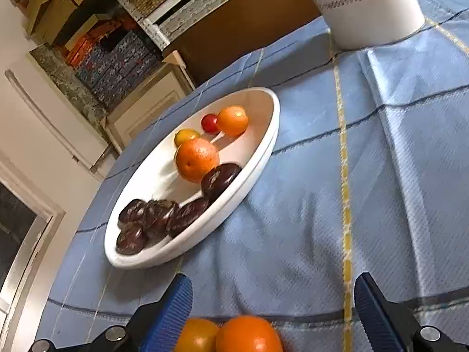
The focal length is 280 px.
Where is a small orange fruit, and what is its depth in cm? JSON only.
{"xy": [233, 121], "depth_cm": 30.5}
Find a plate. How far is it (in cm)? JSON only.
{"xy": [157, 179], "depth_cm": 38.0}
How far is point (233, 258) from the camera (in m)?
0.21
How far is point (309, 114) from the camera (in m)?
0.29
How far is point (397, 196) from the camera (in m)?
0.17
